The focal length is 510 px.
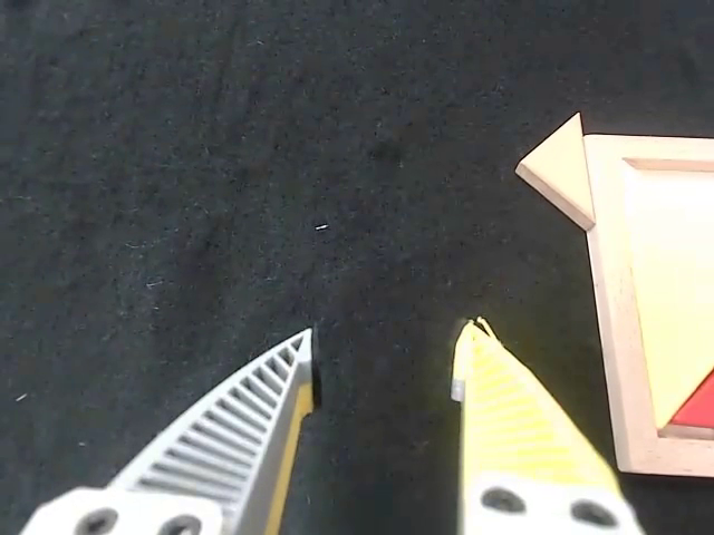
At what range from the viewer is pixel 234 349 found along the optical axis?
17.3 cm

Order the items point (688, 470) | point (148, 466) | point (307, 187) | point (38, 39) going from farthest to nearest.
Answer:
point (38, 39) > point (307, 187) > point (688, 470) > point (148, 466)

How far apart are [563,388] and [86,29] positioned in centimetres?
24.1

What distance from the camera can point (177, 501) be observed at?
0.245ft

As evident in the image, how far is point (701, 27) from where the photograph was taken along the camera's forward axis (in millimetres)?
218

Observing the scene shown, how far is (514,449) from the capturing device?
0.302 ft

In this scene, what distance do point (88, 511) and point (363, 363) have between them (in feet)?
0.353

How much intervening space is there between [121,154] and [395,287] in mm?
120

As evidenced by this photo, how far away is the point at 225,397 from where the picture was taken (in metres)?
0.102

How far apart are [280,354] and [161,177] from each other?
4.40 inches

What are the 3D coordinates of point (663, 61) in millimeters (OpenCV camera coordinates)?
(133, -83, 212)

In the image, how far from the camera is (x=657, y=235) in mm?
181

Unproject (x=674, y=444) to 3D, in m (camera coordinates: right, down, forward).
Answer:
(0.101, 0.056, 0.155)

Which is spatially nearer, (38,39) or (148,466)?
(148,466)

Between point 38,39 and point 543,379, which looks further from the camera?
point 38,39

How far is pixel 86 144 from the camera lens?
0.203m

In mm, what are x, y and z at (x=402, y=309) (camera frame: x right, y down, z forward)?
(20, 17, 177)

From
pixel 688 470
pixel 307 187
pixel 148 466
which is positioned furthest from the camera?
pixel 307 187

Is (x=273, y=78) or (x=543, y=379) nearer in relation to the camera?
(x=543, y=379)

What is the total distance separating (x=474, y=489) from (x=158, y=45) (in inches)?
8.51

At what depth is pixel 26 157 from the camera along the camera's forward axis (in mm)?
201

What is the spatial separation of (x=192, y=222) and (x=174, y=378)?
0.057 m

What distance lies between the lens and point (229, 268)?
0.601ft
